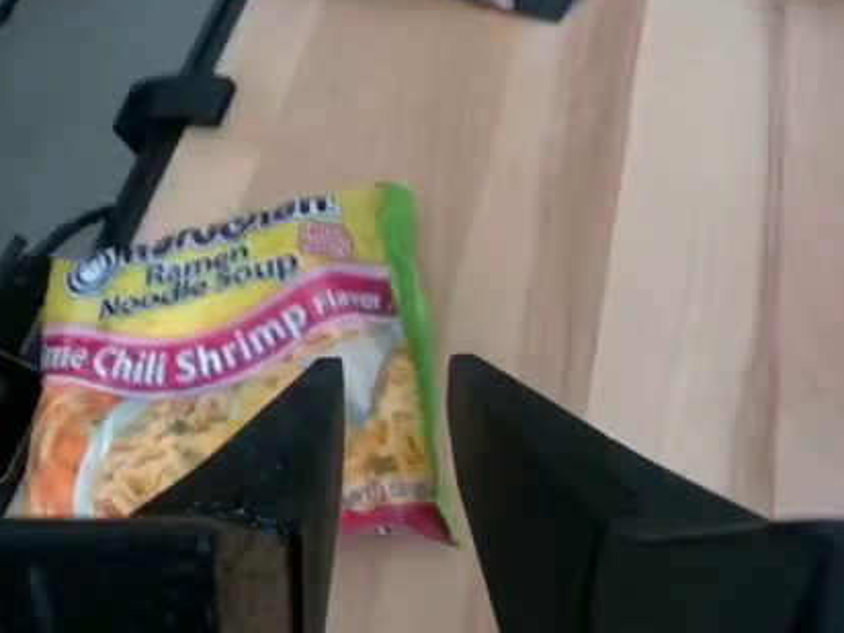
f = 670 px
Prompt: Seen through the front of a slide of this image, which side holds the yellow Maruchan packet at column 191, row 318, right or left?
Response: Left

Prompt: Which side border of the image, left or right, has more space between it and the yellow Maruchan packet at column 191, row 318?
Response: Right

